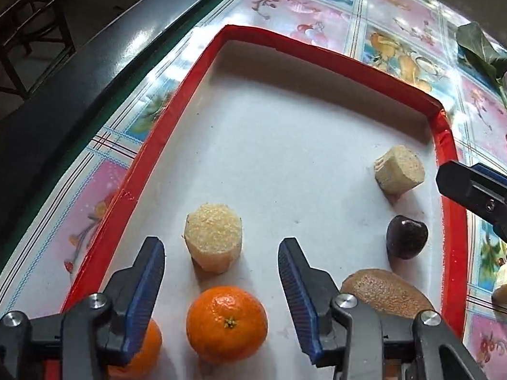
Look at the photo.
Query: In a selfie-style mirrored version of this photo, is the dark cherry at column 407, row 236 on the right side? Answer in JSON.
Result: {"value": "no"}
Query: If you number the objects in this photo along a horizontal line so that the kiwi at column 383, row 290 gets a smaller number than the pale peeled fruit chunk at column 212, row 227, do you start counting from the right or left? Answer in JSON.
Result: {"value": "right"}
Query: If the camera wanted to lean toward the kiwi, which way would it lean, left or right? Answer in JSON.
Result: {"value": "right"}
Query: In the camera image, the pale peeled fruit chunk is absent from which side of the dark cherry at column 407, row 236: right or left? Answer in JSON.
Result: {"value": "right"}
